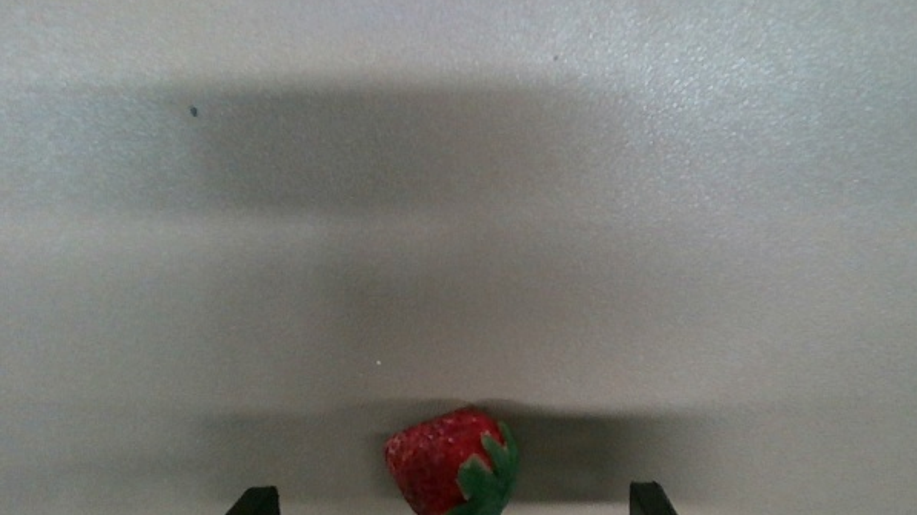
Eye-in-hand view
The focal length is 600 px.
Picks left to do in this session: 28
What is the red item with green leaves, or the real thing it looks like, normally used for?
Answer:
It is normally eaten as a fruit, though this one could be a pretend version for play or display.
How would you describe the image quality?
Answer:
Dim, soft and slightly grainy
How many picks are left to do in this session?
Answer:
There are 28 picks left to do.
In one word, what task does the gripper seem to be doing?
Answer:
Grasping
